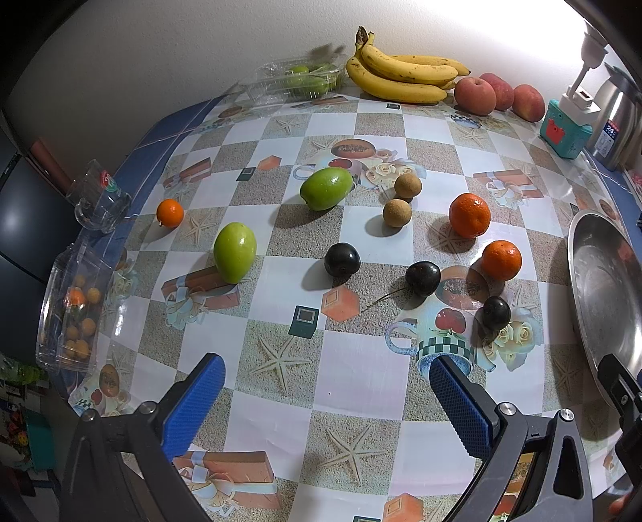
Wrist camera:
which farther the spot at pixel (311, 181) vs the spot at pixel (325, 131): spot at pixel (325, 131)
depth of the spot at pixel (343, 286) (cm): 20.1
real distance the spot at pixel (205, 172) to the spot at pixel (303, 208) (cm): 17.7
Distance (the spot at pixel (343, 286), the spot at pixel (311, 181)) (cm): 9.7
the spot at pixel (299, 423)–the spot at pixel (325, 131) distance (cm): 33.4
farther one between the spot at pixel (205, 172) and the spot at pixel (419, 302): spot at pixel (205, 172)
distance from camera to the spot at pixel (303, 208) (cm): 24.0
